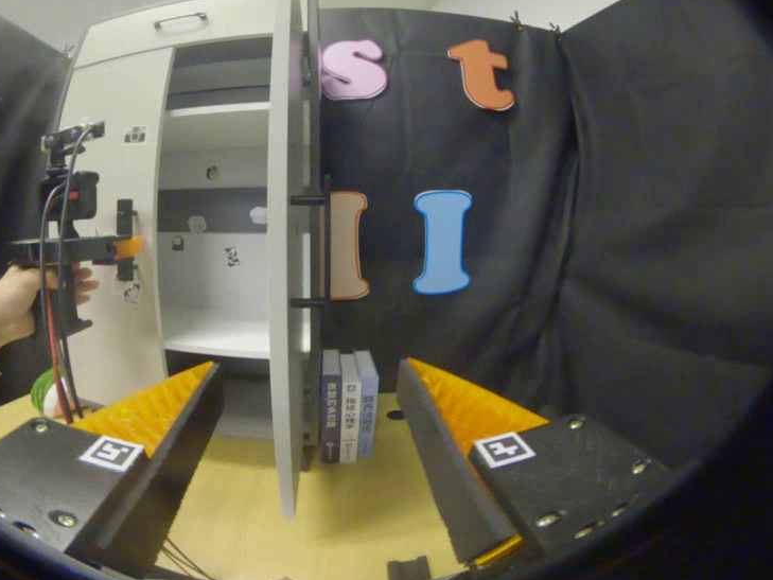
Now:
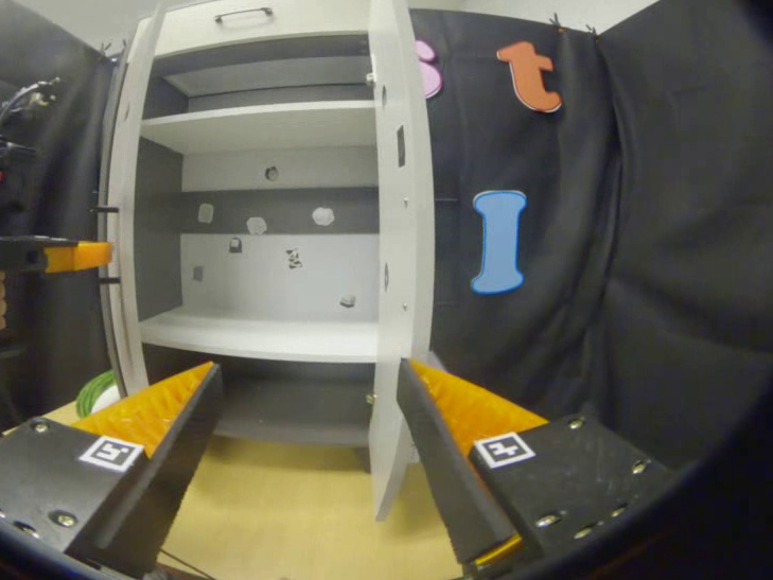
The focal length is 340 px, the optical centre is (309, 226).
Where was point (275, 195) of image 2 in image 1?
[215, 194]
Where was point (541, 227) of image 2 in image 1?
[488, 228]
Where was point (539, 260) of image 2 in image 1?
[486, 261]
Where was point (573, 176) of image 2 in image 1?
[524, 175]
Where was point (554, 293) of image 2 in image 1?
[503, 294]
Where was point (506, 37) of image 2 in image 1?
[461, 35]
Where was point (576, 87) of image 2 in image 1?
[532, 85]
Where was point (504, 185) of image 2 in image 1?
[448, 184]
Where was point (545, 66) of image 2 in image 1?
[499, 64]
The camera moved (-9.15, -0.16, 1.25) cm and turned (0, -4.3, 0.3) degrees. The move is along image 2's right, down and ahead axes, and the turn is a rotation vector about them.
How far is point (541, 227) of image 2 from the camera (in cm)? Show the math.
Same point in image 1: (488, 228)
Lens distortion: too large to triangulate
Depth by eye ~ 76.9 cm
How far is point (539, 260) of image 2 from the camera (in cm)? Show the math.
Same point in image 1: (486, 261)
Lens distortion: too large to triangulate
Depth by eye ~ 77.1 cm
